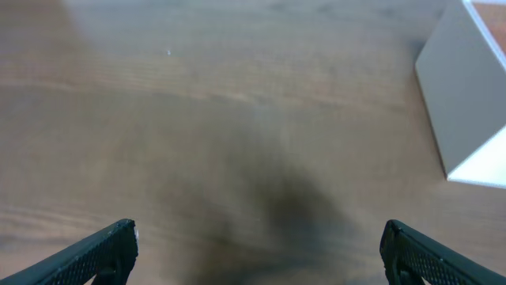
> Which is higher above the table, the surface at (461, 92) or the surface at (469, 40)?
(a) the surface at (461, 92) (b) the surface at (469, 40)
(b)
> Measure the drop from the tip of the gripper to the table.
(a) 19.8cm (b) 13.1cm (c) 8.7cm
(b)
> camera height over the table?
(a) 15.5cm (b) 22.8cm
(b)
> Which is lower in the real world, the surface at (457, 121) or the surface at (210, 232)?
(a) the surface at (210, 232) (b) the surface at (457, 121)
(a)
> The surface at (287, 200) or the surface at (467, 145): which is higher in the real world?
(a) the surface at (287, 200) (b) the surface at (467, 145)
(b)
